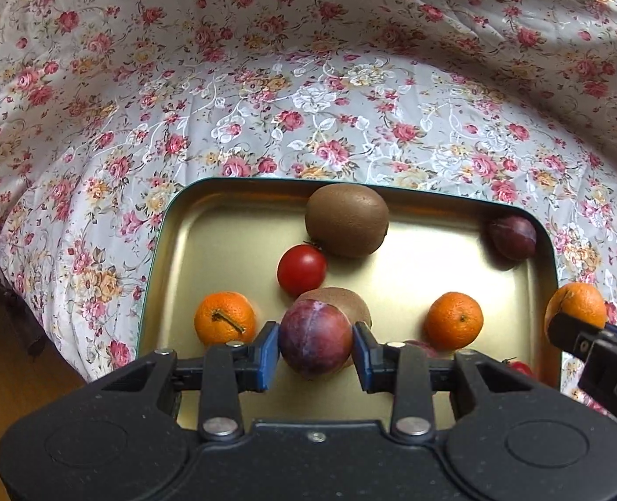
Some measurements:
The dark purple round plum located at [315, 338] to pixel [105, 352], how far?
That's roughly 21.6 centimeters.
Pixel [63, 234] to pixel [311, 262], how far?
That's roughly 25.6 centimeters.
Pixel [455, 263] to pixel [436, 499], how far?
That's roughly 23.0 centimeters.
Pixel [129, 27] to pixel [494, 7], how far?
That's roughly 42.2 centimeters.
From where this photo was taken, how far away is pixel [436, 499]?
Close to 3.9 centimeters.
